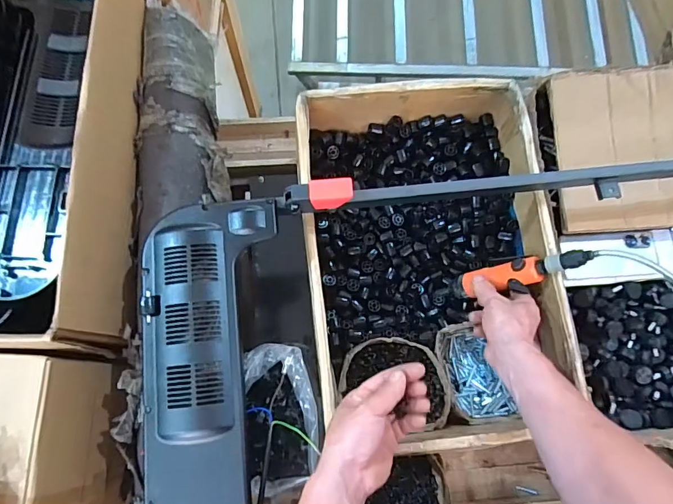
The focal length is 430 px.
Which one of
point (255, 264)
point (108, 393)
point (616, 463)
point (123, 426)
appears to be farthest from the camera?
point (255, 264)

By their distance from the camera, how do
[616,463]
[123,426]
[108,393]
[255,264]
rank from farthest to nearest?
[255,264]
[108,393]
[123,426]
[616,463]

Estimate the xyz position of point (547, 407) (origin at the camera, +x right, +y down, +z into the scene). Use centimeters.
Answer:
(23.3, 17.3, 46.1)

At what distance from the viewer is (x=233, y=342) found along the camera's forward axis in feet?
1.634

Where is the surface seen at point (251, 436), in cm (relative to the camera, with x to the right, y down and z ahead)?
(-11.2, 24.6, 55.7)

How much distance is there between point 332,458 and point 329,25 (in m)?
1.660

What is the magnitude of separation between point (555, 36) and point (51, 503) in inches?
85.07

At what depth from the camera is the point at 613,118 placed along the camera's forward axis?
705 mm

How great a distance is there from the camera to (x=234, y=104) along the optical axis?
1.218 m

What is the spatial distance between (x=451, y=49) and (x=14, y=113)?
163.2cm

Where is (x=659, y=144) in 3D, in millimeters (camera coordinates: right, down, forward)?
(519, -171, 690)

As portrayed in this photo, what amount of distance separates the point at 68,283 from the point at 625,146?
82.5 centimetres

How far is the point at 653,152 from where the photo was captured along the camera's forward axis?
0.693 m

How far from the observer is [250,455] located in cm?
55.2

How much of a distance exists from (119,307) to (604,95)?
810 millimetres

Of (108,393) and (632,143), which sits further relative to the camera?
(632,143)

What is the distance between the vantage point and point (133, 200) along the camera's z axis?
2.054ft

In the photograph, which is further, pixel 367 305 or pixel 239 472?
pixel 367 305

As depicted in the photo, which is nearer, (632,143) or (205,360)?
(205,360)

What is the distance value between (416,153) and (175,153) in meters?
0.385

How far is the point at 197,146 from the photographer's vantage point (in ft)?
2.050

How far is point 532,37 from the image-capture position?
1.647 meters

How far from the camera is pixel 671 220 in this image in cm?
67.7
